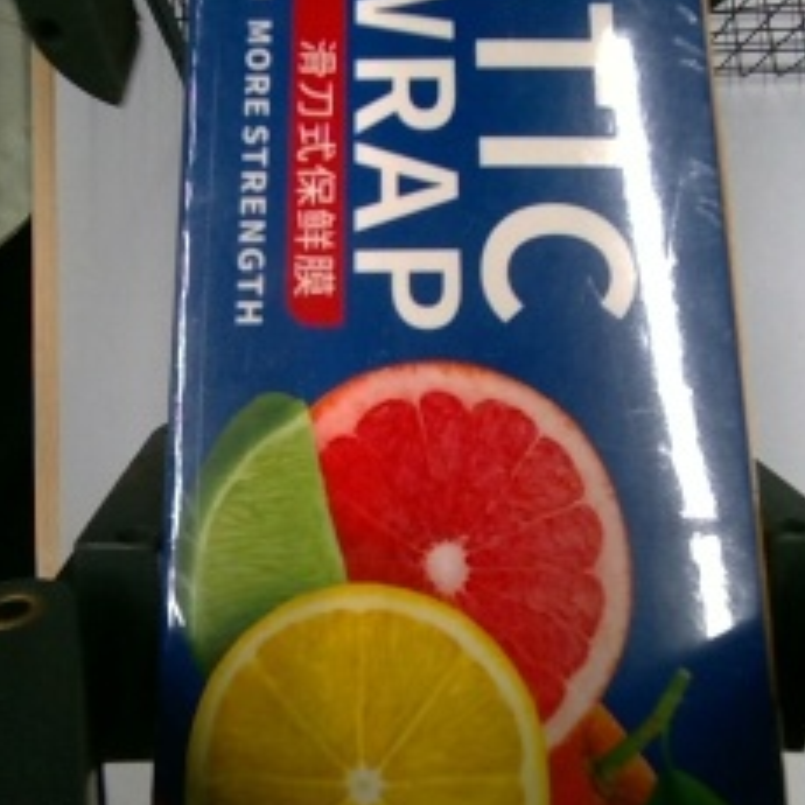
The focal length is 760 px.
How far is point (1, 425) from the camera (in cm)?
33.0
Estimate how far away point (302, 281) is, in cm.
6.2
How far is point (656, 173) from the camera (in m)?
0.063
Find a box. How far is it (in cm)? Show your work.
Position in the image: (463, 642)
Edge pixels: (173, 404), (740, 404)
Size in the image = 740 - 173 = 567 px
True size ~ 4.6 cm
Depth = focal length * true size / size in the image = 760 * 4.6 / 567 = 6.2 cm
